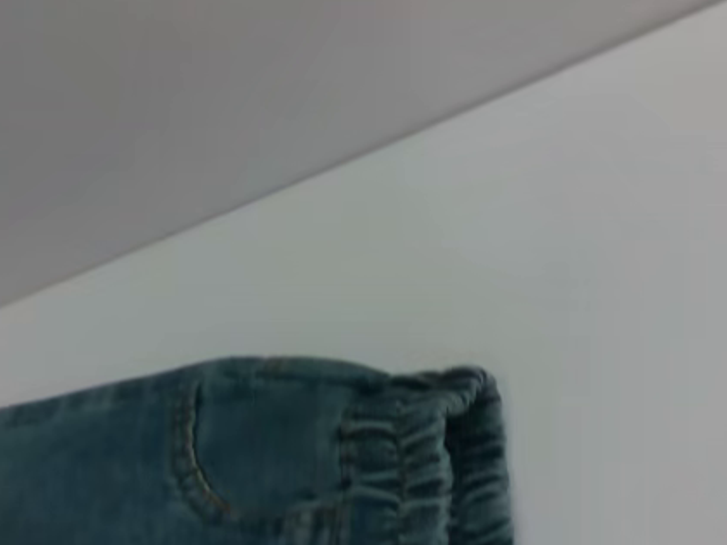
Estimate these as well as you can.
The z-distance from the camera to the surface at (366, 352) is 42 cm.
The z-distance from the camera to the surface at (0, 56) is 43 cm.
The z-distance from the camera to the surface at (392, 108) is 48 cm.
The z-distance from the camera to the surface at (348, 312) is 43 cm.
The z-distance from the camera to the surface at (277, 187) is 50 cm.
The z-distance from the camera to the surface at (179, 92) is 45 cm.
